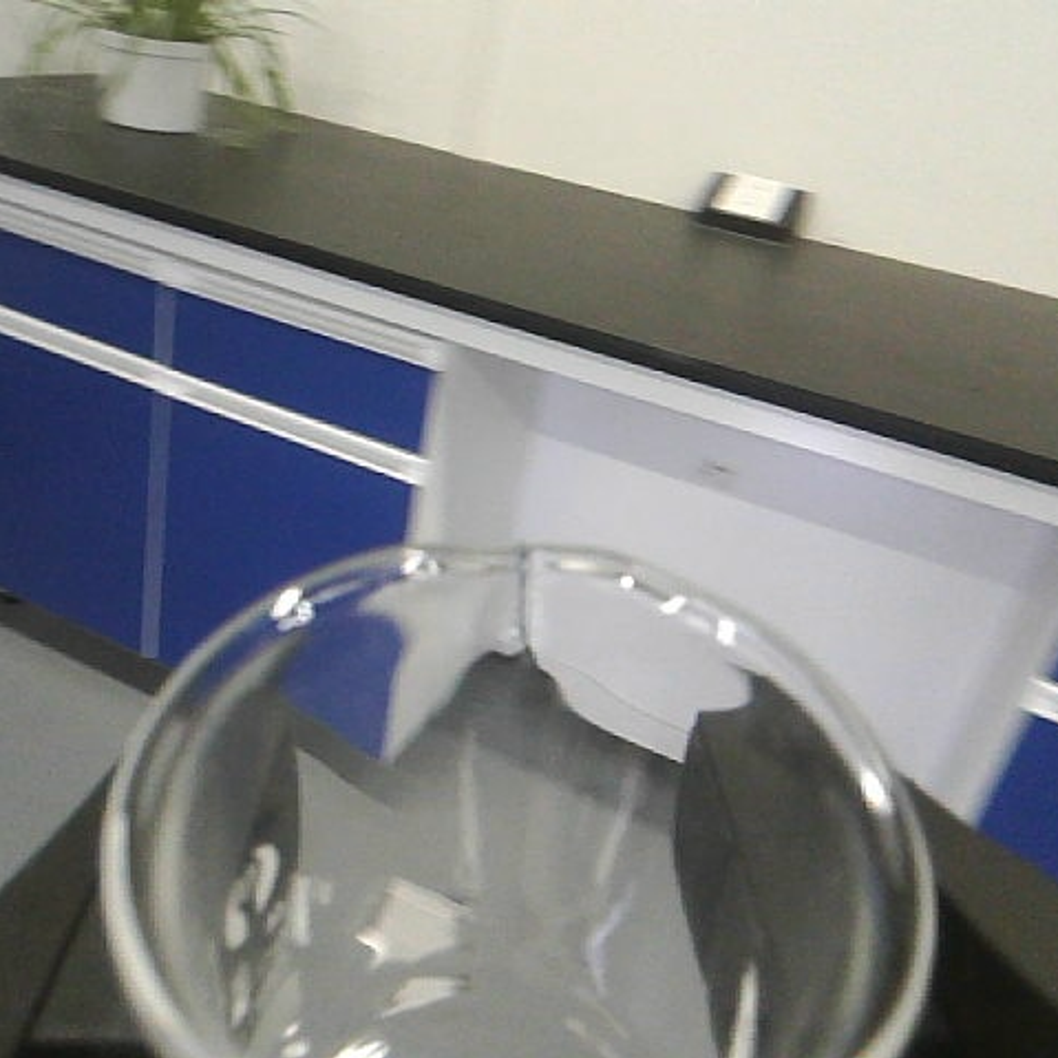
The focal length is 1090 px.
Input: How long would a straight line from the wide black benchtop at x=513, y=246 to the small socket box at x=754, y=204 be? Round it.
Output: around 48 cm
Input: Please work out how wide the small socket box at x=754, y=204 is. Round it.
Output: around 14 cm
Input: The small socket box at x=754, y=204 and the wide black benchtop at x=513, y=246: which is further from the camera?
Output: the small socket box
